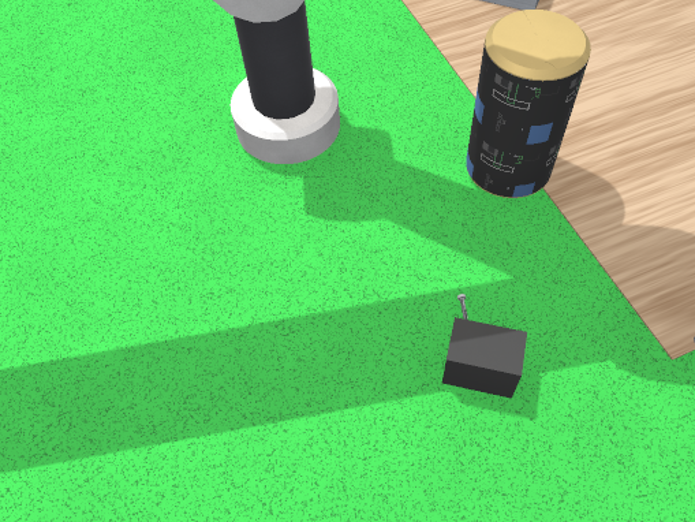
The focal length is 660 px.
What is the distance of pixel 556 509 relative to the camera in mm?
377

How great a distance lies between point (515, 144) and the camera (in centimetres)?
44.8

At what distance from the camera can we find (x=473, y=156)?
49.0 centimetres

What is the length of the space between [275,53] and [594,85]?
0.281 meters

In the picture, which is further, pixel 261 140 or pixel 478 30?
pixel 478 30

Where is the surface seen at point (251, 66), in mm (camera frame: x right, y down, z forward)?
(-68, -138, 474)

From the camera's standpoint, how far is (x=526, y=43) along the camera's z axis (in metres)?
0.413

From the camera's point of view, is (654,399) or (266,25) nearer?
(654,399)

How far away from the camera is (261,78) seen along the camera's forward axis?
47.9 cm

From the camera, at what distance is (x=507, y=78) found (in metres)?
0.410

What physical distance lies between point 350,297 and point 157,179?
189 mm

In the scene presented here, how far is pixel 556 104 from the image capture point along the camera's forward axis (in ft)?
1.377

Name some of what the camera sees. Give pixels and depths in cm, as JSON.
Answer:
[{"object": "can", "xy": [525, 100], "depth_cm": 41.6}, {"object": "block", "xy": [485, 357], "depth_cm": 39.2}]

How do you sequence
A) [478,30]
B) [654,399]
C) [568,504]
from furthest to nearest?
[478,30] > [654,399] > [568,504]

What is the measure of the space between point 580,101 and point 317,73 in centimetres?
22.2

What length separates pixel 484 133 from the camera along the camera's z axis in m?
0.460

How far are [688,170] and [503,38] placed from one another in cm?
20.3

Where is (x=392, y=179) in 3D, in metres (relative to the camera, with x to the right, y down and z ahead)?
(0.035, -0.064, 0.517)
